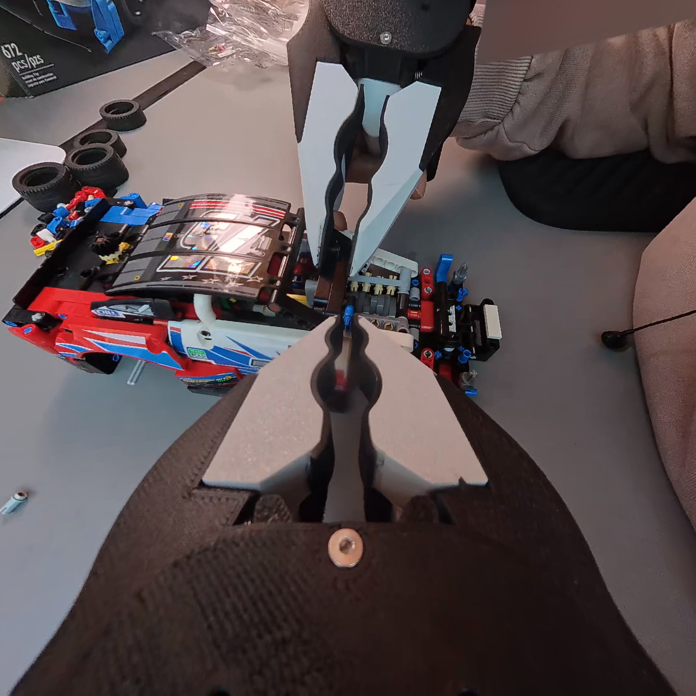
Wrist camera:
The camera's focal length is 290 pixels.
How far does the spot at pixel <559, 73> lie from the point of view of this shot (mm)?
225 mm.
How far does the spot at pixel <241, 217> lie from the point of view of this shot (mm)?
160 mm.
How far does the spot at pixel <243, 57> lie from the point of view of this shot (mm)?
399 mm.
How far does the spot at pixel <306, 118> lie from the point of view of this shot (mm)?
153 mm.
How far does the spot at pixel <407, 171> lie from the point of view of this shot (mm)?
151 mm.
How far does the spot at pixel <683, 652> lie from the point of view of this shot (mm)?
129 mm.
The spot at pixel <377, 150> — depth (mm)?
198 mm.
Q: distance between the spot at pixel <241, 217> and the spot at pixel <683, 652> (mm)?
293 mm.
